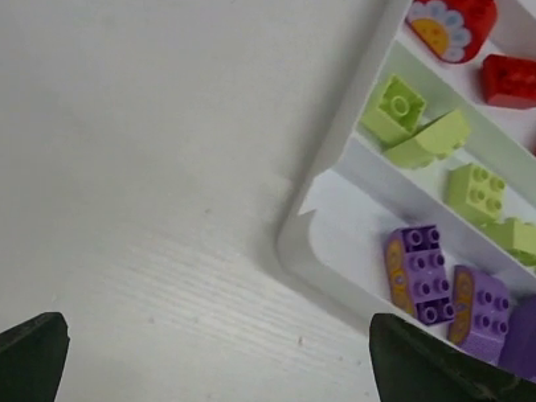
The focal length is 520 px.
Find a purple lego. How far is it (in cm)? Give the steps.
Location: (478, 327)
Edges: (455, 312), (509, 318)
Size in pixels = √((509 − 455)² + (318 − 312)²) = 54 px
True size ≈ 3.7 cm
Depth = focal length × true size / size in pixels = 520 × 3.7 / 54 = 35.6 cm
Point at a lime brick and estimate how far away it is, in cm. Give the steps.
Location: (475, 191)
Edges: (447, 190), (502, 198)
Size in pixels = √((502 − 447)² + (198 − 190)²) = 56 px
True size ≈ 3.7 cm
Depth = focal length × true size / size in pixels = 520 × 3.7 / 56 = 34.4 cm
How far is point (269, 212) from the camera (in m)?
0.306
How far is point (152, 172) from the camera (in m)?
0.279
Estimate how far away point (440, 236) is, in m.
0.325
